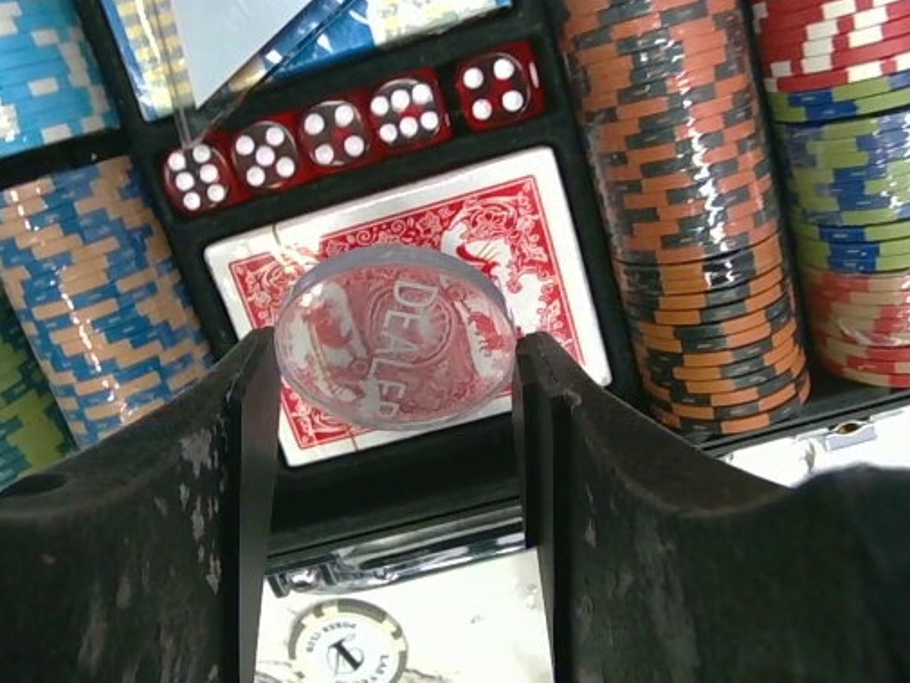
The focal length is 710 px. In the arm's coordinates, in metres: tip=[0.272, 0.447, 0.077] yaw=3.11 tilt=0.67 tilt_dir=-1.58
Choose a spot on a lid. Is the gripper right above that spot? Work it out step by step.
Lid: pixel (395, 339)
Going straight down, the gripper lands at: (415, 348)
Offset right in the image: about -0.004 m
Offset up in the image: about 0.002 m
Image right, in the arm's axes = (cos(yaw), sin(yaw)) = (cos(3.11), sin(3.11)) = (-1.000, 0.032)
Image up, in the arm's axes = (-sin(yaw), cos(yaw)) = (-0.032, -1.000)
Move = offset right * image right + offset up * image up = -0.004 * (-1.000, 0.032) + 0.002 * (-0.032, -1.000) = (0.004, -0.002) m
Goal = tip + move = (0.272, 0.447) + (0.004, -0.002) = (0.276, 0.445) m
Length of the move = sqrt(0.004^2 + (-0.002)^2) = 0.004 m
Lined up (within 0.02 m)? 0.004 < 0.02, so yes
